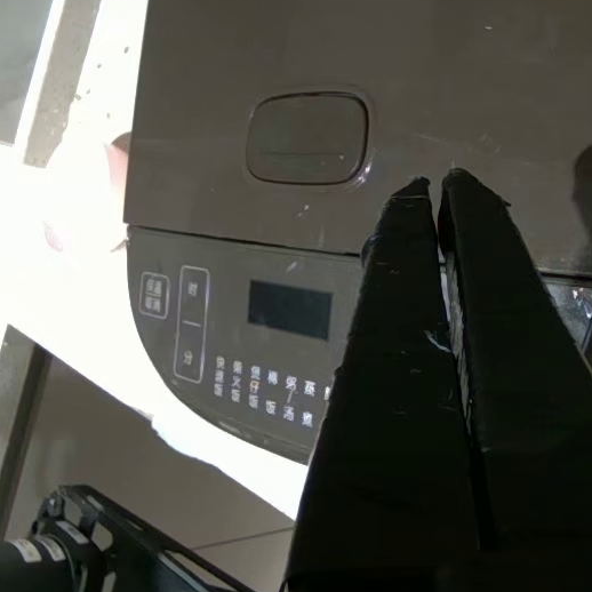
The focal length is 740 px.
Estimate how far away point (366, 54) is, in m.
0.247
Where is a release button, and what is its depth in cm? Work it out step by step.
Location: (308, 138)
Edge pixels: (307, 92), (307, 185)
Apparent size = 185 - 92 = 93 px
True size ~ 3.4 cm
Depth = focal length * true size / apparent size = 740 * 3.4 / 93 = 27.1 cm
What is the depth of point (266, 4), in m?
0.284
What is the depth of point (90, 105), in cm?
73.1
